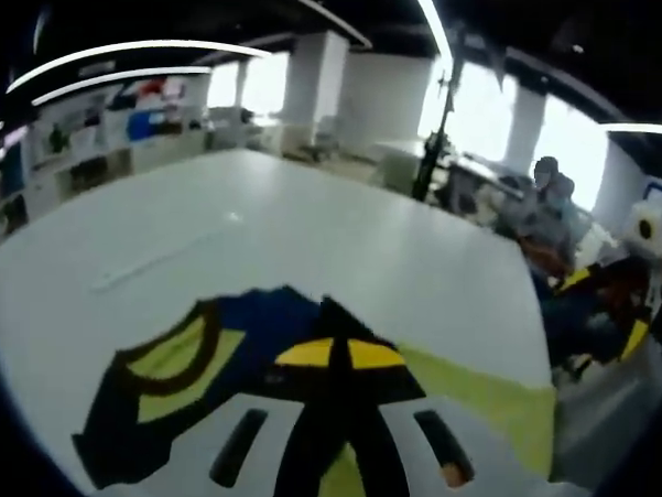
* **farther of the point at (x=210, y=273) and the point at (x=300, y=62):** point at (x=300, y=62)
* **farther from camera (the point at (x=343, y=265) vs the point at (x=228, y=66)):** point at (x=228, y=66)
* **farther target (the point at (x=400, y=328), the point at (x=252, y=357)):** point at (x=400, y=328)
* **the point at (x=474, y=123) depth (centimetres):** 324
